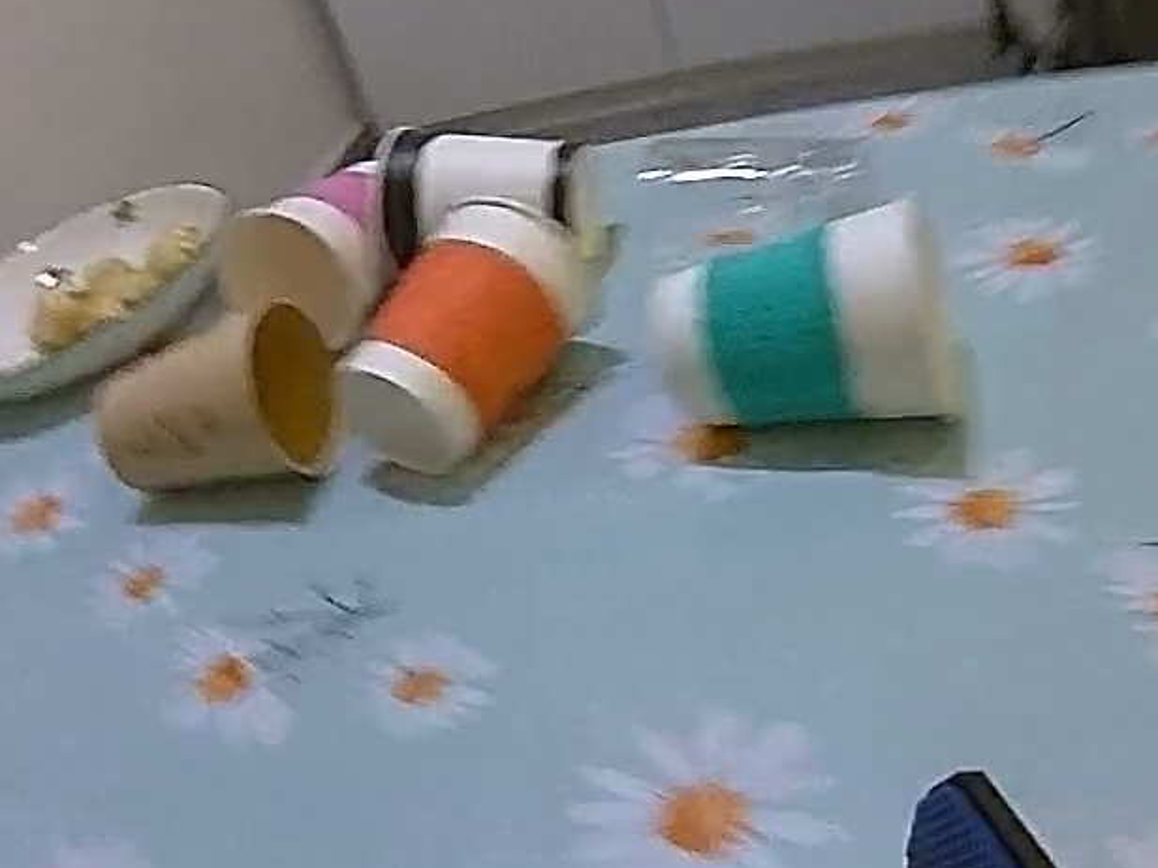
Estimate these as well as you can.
(1) Splitting the picture with one vertical line so the teal-banded cup at (831, 324) and the orange-banded paper cup at (499, 290) land on different sides, which side gets the orange-banded paper cup at (499, 290): left or right?
Solution: left
(2) If the arm must grab whichever item is horizontally nearer the left edge of the image, which does it take, the brown paper cup at (237, 401) or the teal-banded cup at (831, 324)?
Solution: the brown paper cup
(3) If the robot exchanged the positions of the orange-banded paper cup at (499, 290) and the brown paper cup at (237, 401), would the brown paper cup at (237, 401) appear on the right or left of the orange-banded paper cup at (499, 290)?
Solution: right
